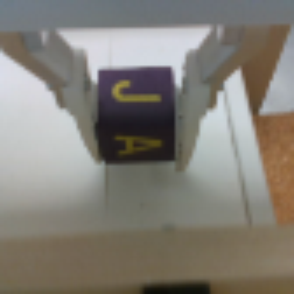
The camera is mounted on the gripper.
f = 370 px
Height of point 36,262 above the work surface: 6.7 cm
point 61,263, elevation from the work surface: 6.7 cm
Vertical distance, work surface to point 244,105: 0.0 cm
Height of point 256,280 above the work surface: 6.1 cm
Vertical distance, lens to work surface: 18.2 cm
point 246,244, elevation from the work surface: 6.6 cm
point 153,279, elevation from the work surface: 6.6 cm
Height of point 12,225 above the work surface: 0.0 cm
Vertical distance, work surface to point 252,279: 6.3 cm
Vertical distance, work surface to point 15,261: 6.7 cm
